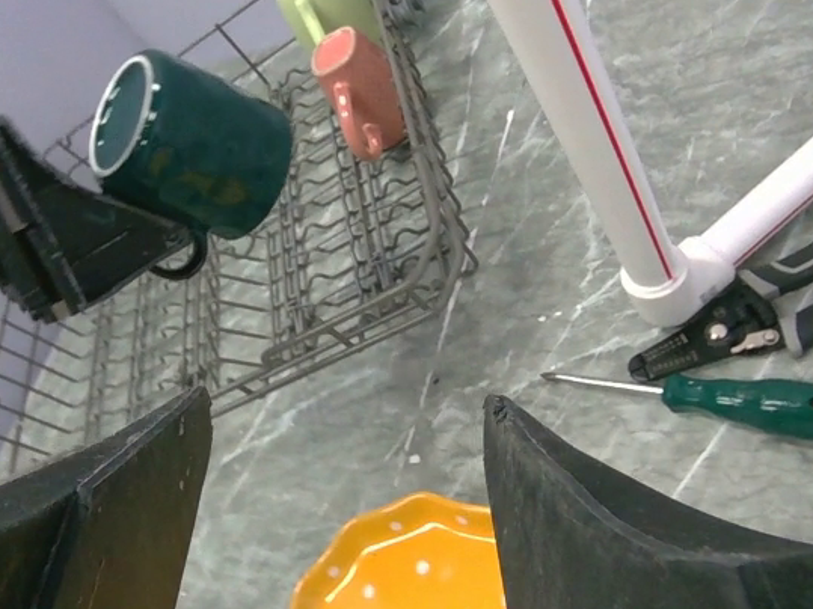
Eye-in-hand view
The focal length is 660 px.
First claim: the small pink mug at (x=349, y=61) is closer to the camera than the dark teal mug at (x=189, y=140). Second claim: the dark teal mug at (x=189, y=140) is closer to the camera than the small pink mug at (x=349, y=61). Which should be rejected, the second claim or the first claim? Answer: The first claim.
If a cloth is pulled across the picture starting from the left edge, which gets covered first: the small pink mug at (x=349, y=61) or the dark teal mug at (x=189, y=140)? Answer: The dark teal mug.
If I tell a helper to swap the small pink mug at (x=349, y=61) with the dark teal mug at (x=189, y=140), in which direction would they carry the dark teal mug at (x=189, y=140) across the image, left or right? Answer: Right.
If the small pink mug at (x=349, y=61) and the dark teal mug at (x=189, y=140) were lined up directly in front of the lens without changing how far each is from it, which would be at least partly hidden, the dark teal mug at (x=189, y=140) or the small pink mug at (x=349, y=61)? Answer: The small pink mug.
